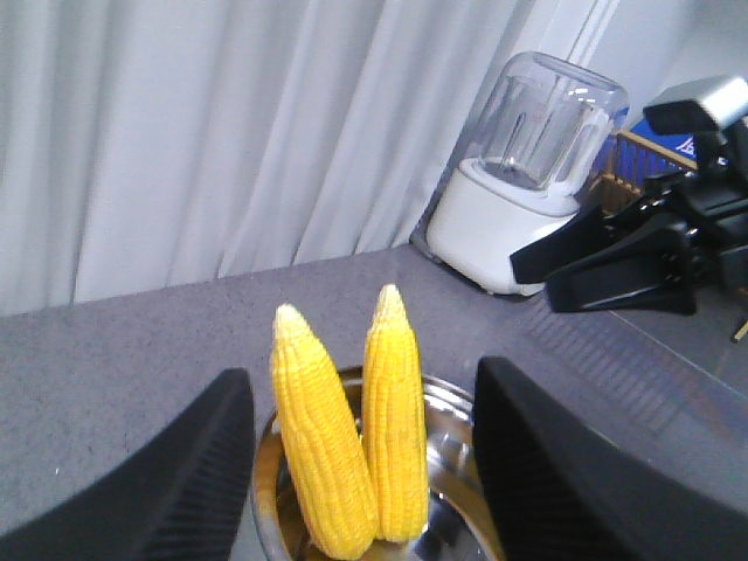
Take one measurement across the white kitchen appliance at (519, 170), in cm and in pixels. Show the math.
Actual size: about 19.4 cm
Edges: (473, 148), (576, 198)
Size in pixels = sqrt((576 - 473)^2 + (198 - 148)^2) = 114 px
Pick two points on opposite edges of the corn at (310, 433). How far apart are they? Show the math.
Actual size: about 4.7 cm
Edges: (282, 442), (353, 422)
Size in pixels = sqrt((353 - 282)^2 + (442 - 422)^2) = 74 px
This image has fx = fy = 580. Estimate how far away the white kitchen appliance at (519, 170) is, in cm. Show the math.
Depth = focal length * actual size / size in pixels = 580 * 19.4 / 114 = 98.7 cm
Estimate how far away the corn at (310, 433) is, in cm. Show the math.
Depth = focal length * actual size / size in pixels = 580 * 4.7 / 74 = 36.8 cm
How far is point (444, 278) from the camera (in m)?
0.967
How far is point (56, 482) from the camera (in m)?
0.449
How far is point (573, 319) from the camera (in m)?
0.988
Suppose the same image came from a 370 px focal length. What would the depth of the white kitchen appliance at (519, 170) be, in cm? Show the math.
Depth = focal length * actual size / size in pixels = 370 * 19.4 / 114 = 63.0 cm
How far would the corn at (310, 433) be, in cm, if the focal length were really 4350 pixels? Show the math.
Depth = focal length * actual size / size in pixels = 4350 * 4.7 / 74 = 276.3 cm
